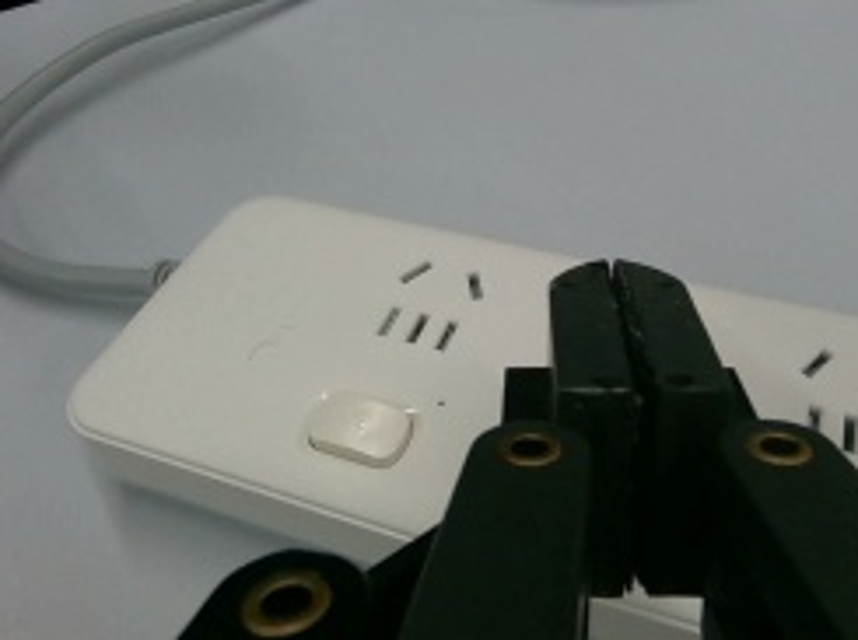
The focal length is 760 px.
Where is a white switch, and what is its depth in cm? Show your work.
Position in the image: (362, 428)
Endpoints: (313, 416), (408, 442)
Size in the image = √((408 − 313)² + (442 − 416)²) = 98 px
Physical size ≈ 1.8 cm
Depth = focal length × physical size / size in the image = 760 × 1.8 / 98 = 14.0 cm
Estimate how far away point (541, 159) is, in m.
0.233
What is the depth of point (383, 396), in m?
0.141
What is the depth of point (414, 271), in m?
0.163
